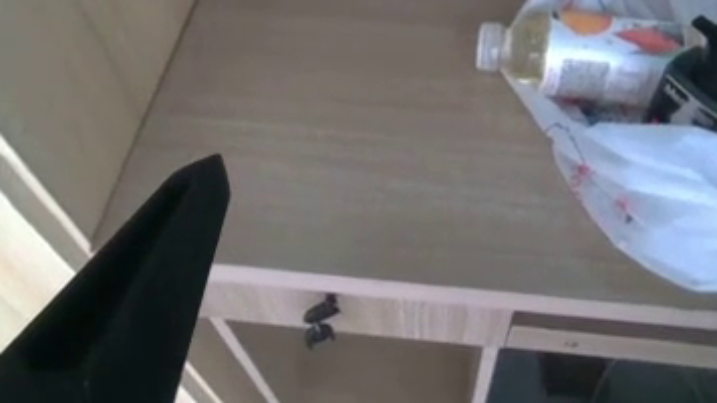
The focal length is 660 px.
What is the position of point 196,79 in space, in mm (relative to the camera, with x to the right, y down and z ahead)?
(-143, -107, 610)

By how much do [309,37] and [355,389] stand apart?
2.027 feet

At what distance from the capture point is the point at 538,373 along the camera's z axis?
1.16 metres

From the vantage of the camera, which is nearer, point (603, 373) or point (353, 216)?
point (353, 216)

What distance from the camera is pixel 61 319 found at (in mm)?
91

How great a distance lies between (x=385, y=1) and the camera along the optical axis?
655 millimetres

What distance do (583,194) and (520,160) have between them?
0.198 ft

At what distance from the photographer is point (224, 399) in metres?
0.86

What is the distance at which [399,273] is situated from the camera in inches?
19.27

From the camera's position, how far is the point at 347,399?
1.05 m

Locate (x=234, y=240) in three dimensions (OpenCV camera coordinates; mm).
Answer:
(-92, 30, 515)

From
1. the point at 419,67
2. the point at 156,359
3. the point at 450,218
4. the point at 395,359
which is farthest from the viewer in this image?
the point at 395,359

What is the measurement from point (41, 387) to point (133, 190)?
1.590 ft

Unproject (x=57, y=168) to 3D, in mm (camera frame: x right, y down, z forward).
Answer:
(-204, -22, 475)

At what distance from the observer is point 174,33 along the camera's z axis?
0.63 meters

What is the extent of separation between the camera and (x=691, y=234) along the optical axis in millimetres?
411

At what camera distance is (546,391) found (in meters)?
1.14

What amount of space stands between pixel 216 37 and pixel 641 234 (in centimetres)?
41.7

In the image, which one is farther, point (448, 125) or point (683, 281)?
point (448, 125)

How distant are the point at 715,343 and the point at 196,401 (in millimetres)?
556

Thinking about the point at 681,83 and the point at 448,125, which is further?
the point at 448,125

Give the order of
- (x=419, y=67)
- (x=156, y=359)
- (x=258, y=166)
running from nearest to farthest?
(x=156, y=359)
(x=258, y=166)
(x=419, y=67)

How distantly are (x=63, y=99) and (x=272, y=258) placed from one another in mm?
179
